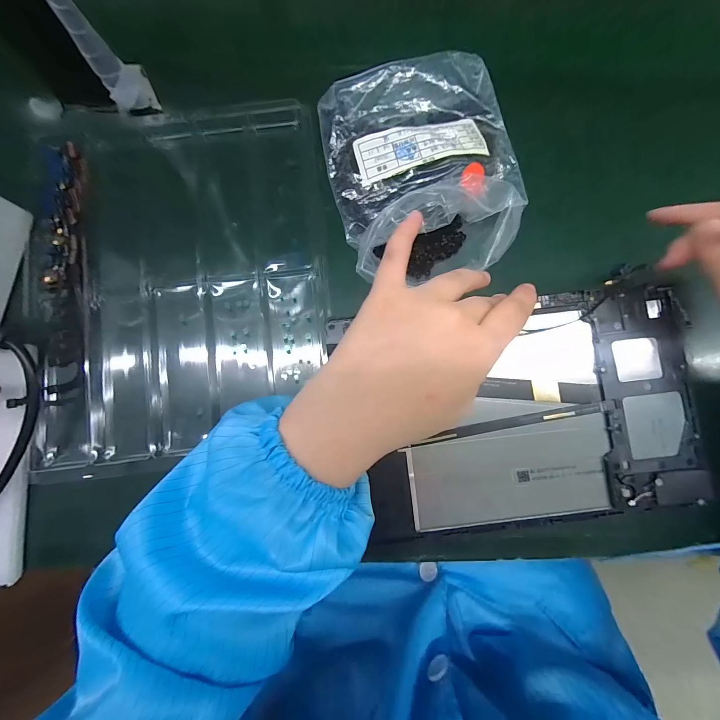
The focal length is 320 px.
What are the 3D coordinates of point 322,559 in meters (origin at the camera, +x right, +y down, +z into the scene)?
(-0.016, 0.086, 0.138)

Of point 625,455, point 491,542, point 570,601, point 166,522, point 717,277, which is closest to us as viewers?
point 166,522

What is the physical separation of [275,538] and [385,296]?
121 millimetres

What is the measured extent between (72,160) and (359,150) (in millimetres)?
225

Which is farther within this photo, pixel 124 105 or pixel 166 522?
pixel 124 105

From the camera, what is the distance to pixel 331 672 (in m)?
0.271

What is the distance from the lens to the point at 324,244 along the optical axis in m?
0.242

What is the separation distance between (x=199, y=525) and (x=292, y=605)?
0.061m

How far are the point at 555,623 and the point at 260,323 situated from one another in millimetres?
399

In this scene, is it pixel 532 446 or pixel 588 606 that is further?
pixel 588 606

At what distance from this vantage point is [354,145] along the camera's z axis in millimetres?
242

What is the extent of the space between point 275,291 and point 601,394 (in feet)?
0.794

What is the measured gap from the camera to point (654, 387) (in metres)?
0.214

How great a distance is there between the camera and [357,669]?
0.873 feet

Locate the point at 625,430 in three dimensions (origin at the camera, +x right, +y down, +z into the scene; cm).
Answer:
(17.6, 4.7, 21.1)

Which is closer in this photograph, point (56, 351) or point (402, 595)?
point (56, 351)

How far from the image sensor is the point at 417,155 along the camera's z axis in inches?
9.20

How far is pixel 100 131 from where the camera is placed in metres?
0.251

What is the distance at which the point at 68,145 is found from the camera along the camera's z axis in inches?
9.79

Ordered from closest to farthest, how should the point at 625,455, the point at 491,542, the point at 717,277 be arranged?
the point at 717,277, the point at 625,455, the point at 491,542

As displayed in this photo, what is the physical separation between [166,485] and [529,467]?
0.221m

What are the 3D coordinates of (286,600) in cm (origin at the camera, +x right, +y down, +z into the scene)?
(-3.3, 10.9, 14.4)

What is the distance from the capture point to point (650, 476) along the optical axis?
0.208 meters
